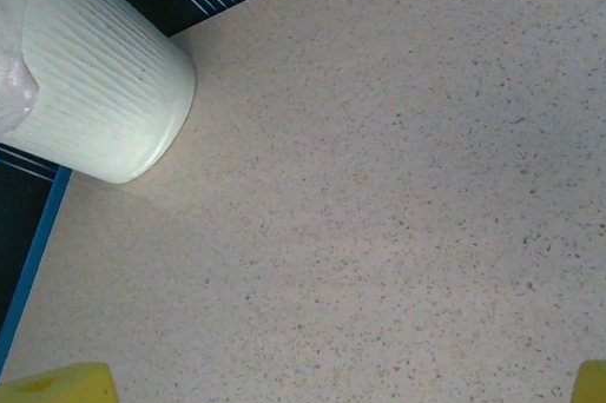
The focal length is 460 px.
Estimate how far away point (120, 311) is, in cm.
54.3
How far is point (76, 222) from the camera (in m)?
0.689
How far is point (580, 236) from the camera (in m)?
0.299
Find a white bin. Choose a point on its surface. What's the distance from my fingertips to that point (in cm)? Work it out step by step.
Where the fingertips would meet: pixel (342, 384), depth ≈ 9.3 cm
White bin: pixel (114, 81), depth ≈ 53.1 cm
Forward = object depth − fingertip depth = 53.1 − 9.3 = 43.8 cm
Right of the fingertips ≈ -25.6 cm
Down from the fingertips ≈ -18.7 cm
Total distance = √(forward² + right² + down²) = √(43.8² + (-25.6)² + (-18.7)²) = 54.1 cm
